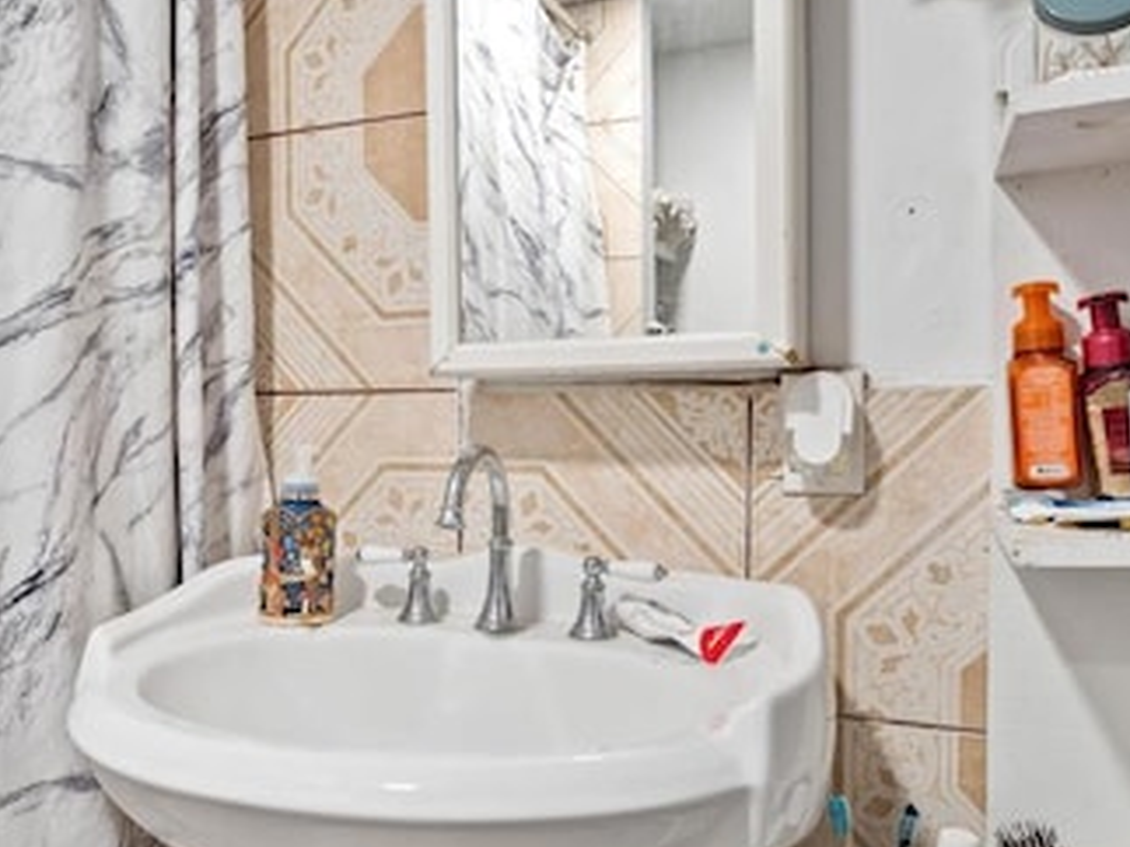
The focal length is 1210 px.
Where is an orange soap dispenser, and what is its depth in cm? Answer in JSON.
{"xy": [1044, 393], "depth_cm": 93.1}
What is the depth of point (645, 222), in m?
1.11
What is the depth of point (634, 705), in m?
1.01
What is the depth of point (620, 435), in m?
1.18
